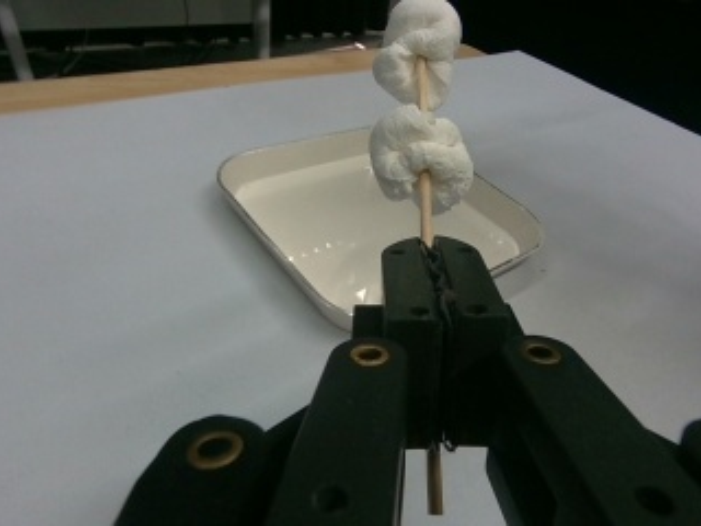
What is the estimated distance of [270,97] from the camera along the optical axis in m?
0.395

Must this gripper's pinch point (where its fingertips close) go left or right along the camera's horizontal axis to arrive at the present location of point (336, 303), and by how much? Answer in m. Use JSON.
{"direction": "left", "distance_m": 0.024}

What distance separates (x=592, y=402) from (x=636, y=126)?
0.499 metres

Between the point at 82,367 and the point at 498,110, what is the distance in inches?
15.40

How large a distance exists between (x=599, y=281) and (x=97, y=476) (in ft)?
0.856

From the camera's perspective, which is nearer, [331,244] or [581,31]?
[331,244]

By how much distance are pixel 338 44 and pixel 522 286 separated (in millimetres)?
2286

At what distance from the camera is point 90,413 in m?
0.178

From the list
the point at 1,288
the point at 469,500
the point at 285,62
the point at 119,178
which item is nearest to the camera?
the point at 469,500

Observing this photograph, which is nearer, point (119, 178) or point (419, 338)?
point (419, 338)

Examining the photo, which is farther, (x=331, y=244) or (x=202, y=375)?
(x=331, y=244)

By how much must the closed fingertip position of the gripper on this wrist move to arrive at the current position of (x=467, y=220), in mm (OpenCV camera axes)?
(57, -34, 183)

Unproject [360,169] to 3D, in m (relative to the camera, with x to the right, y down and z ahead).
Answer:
(0.007, -0.064, 0.326)

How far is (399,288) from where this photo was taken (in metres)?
0.088

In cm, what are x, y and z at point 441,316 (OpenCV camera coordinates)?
(1.6, 0.9, 8.0)

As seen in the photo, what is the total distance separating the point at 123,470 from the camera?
0.541 feet

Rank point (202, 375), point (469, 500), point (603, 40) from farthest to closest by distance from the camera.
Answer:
point (603, 40) > point (202, 375) > point (469, 500)

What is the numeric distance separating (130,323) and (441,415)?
6.70 inches

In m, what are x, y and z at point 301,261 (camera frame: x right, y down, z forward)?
(-0.025, -0.001, 0.251)

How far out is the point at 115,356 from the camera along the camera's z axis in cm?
19.8

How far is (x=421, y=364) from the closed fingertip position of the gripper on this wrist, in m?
0.036

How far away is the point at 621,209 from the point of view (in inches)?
13.12

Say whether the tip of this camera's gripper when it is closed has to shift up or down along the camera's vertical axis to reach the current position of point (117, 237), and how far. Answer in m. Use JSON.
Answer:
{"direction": "up", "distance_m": 0.020}

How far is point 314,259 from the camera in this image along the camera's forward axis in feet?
0.830

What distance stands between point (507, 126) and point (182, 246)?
0.301 meters

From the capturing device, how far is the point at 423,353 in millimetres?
78

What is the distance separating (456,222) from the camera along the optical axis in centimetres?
29.2
